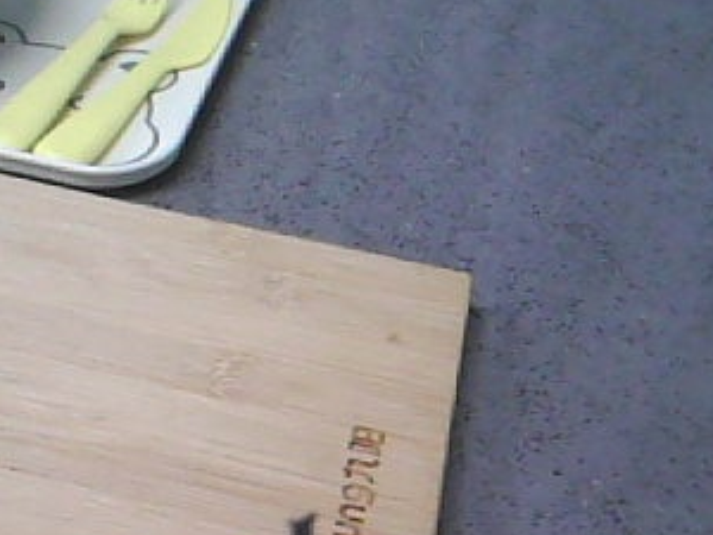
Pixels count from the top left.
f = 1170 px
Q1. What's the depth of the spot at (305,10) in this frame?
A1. 23.2 inches

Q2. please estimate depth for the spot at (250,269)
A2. 15.7 inches

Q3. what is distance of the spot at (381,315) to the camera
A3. 15.5 inches

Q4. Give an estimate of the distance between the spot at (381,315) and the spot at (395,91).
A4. 7.0 inches

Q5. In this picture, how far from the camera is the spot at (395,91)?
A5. 21.3 inches

